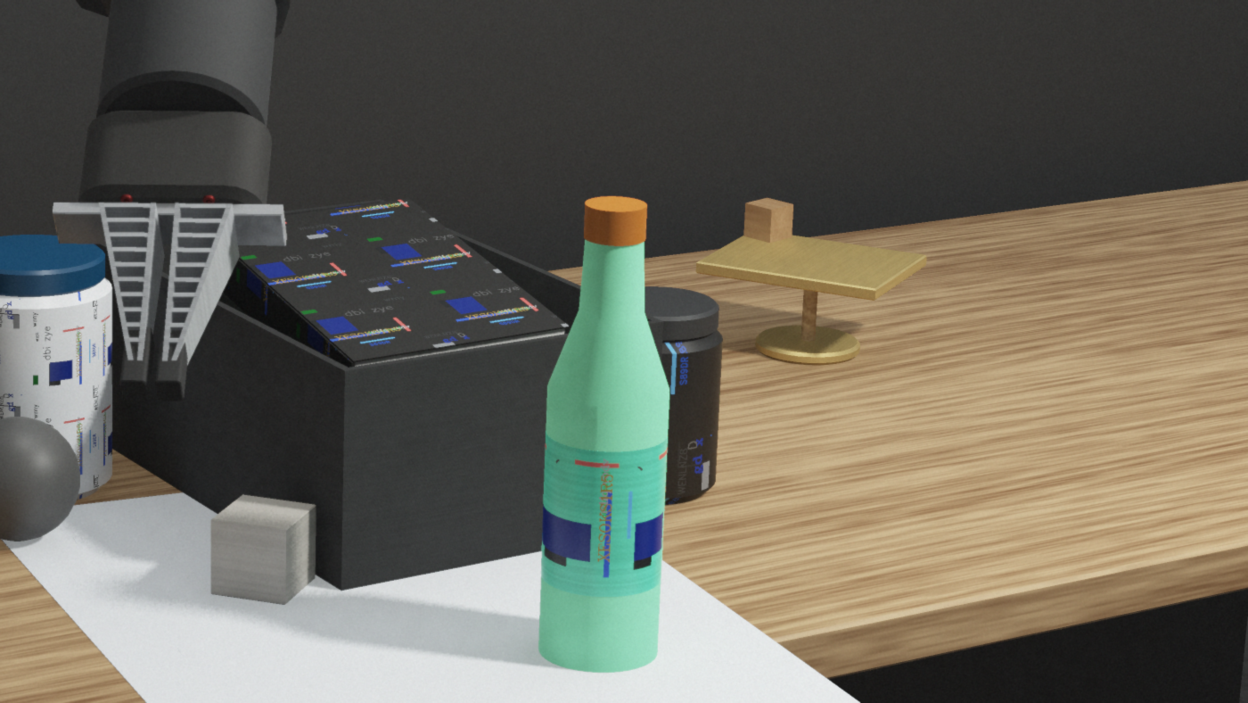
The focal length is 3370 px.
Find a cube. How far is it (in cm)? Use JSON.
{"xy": [263, 549], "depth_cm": 173.2}
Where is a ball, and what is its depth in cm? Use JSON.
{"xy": [35, 478], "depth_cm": 177.8}
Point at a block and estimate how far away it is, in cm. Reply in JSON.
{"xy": [768, 219], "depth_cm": 223.0}
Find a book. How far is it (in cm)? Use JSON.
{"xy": [382, 287], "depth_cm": 186.4}
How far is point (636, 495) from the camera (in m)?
1.64
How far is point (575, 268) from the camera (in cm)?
239.4
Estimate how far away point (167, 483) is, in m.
1.91
